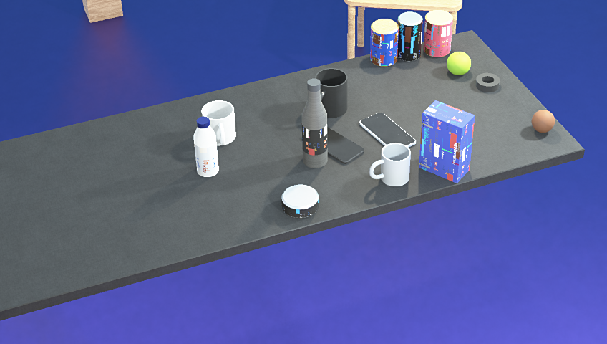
The distance separating the box at pixel (446, 141) and the can at pixel (300, 201) is roughly 37 cm.
The Euclidean distance from the bottle at pixel (205, 148) to the mug at pixel (333, 91) measures 38 cm.
The distance between the lens and the can at pixel (300, 201) is 251 cm.
The camera depth at the mug at pixel (333, 91) is 276 cm.
From the lens, the box at pixel (446, 141) is about 255 cm away.
In camera coordinates, the bottle at pixel (205, 148) has a depth of 258 cm.
